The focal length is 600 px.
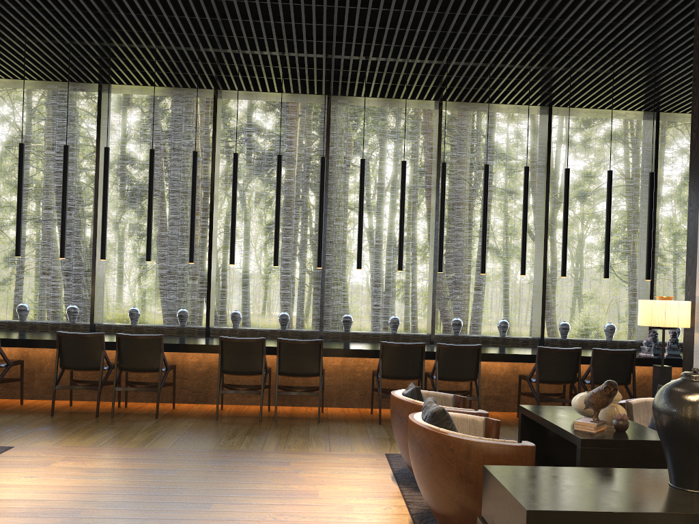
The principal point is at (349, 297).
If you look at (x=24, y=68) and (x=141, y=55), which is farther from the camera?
(x=141, y=55)

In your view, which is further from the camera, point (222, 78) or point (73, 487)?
point (222, 78)

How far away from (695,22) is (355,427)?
4579 millimetres

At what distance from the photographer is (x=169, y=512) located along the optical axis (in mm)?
3426

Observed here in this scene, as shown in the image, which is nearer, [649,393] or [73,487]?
[73,487]

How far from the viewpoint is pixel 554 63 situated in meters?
6.73

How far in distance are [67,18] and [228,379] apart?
4.05 m

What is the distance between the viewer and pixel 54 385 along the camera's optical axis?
19.4 ft

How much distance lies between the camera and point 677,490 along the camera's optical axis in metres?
2.44

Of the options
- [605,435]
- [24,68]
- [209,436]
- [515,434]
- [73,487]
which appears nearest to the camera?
[605,435]

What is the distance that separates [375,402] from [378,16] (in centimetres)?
403

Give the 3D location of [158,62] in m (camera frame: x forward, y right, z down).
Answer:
(7.12, -2.25, -2.77)

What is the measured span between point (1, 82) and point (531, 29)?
670 cm

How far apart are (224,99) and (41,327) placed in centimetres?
385

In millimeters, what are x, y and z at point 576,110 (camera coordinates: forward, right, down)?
(8303, 3119, -2569)

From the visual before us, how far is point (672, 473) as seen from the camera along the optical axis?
249 centimetres

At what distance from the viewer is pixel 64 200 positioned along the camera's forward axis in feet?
22.1

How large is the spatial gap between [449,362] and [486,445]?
126 inches

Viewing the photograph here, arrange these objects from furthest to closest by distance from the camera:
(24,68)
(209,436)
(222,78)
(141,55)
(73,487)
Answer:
(222,78) → (141,55) → (24,68) → (209,436) → (73,487)

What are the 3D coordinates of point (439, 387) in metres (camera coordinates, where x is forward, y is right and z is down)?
(6.91, 1.03, 1.03)

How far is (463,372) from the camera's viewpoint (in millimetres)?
6181

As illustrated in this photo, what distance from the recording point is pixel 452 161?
21242 millimetres

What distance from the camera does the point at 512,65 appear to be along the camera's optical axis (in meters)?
6.90
